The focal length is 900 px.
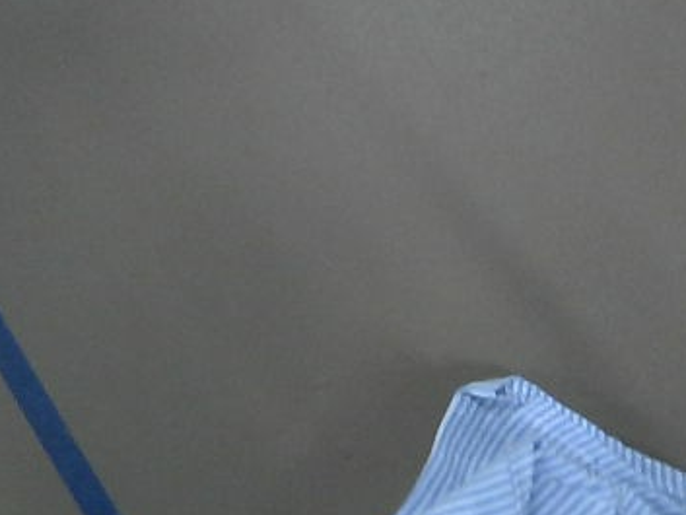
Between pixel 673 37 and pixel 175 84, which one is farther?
pixel 175 84

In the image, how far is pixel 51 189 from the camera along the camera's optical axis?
290 mm

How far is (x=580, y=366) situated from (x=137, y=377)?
133 mm

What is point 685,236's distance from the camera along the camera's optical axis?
0.855 feet

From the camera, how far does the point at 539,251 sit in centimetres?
26.7

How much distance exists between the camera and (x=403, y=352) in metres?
0.271

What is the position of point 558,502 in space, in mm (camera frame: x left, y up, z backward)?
(-59, -67, -256)

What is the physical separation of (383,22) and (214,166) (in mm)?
70

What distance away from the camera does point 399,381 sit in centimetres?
27.0

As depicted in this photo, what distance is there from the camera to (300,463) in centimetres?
27.3

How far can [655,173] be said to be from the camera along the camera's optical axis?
0.263 m

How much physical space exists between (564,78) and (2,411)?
204 millimetres

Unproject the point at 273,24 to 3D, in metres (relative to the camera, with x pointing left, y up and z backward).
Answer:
(0.022, 0.075, -0.283)

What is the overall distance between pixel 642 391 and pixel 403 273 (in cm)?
7.5

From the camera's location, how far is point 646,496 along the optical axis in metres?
0.253

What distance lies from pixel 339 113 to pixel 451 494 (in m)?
0.117

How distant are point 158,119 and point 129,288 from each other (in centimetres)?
5.5

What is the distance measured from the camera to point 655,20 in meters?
0.266

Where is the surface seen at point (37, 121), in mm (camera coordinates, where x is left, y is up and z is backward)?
(101, 45, -292)

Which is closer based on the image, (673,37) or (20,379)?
(673,37)
